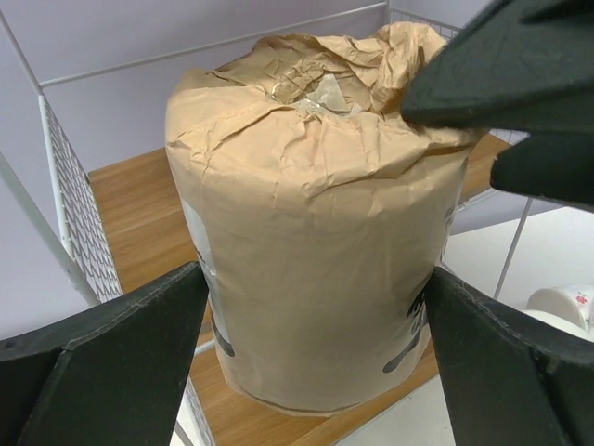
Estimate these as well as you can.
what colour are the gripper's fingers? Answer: black or very dark grey
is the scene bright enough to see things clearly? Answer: yes, it's well lit
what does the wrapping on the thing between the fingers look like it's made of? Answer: it looks like it's made of crumpled paper.
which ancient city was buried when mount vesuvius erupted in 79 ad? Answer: pompeii was buried by the eruption, along with nearby herculaneum.
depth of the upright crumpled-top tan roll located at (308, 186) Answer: roughly 0.096 metres
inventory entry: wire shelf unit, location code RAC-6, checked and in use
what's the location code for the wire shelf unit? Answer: RAC-6
